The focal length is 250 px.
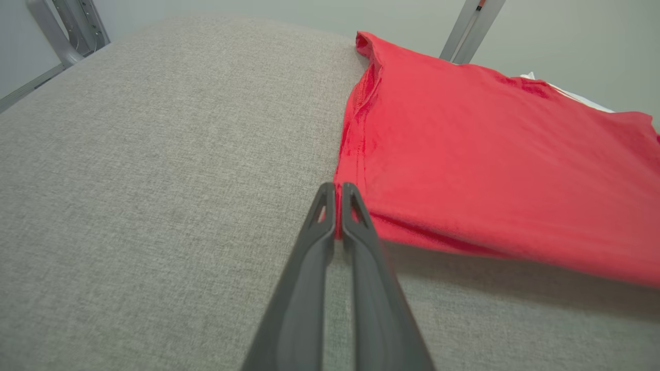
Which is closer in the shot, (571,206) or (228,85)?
(571,206)

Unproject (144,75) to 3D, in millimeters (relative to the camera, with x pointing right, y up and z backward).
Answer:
(-175, 94, -229)

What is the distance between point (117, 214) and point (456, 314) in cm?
20.4

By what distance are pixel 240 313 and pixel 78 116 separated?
200mm

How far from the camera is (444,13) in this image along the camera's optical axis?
0.569m

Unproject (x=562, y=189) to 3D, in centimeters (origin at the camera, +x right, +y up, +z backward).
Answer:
(18.4, -1.1, -19.4)

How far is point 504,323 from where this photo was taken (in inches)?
5.46

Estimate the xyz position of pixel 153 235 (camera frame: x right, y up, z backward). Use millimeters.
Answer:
(-101, -34, -140)

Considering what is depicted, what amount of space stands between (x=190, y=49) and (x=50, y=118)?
142mm

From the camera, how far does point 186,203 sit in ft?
0.505

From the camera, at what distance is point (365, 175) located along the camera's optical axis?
16.0cm

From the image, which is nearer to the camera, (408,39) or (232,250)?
(232,250)

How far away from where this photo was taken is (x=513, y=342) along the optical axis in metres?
0.134

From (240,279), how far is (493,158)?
0.206m

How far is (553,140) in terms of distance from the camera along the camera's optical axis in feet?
0.802

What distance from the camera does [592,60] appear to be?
1.864 feet

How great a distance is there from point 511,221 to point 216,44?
0.325 meters

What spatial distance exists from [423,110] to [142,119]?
237 mm

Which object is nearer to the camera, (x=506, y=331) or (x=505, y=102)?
(x=506, y=331)

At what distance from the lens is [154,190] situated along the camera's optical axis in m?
0.156

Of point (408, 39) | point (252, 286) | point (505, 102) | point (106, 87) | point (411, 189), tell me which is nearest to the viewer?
point (252, 286)

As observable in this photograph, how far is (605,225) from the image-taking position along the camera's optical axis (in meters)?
0.173

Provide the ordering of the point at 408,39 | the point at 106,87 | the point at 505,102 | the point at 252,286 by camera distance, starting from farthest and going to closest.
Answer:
the point at 408,39
the point at 505,102
the point at 106,87
the point at 252,286
